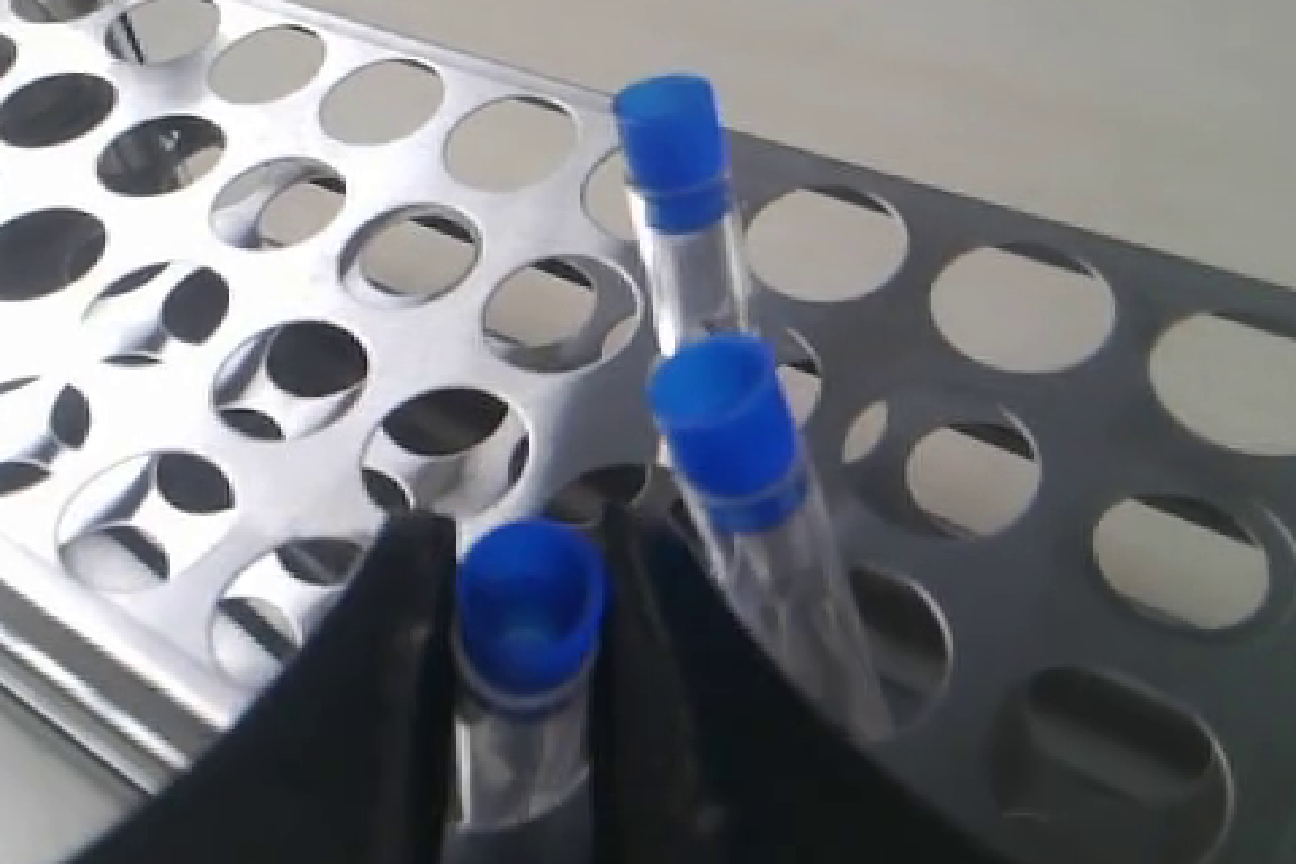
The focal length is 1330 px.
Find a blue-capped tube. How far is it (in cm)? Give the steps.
Location: (533, 581)
Opposite edges: (461, 672), (590, 678)
Span in the image = √((590 - 461)² + (678 - 672)²) = 129 px
Actual span ≈ 1.0 cm
Depth = focal length · actual span / span in the image = 1330 · 1.0 / 129 = 10.3 cm
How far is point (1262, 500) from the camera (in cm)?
14.2
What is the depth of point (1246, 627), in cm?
13.3
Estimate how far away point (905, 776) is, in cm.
12.7
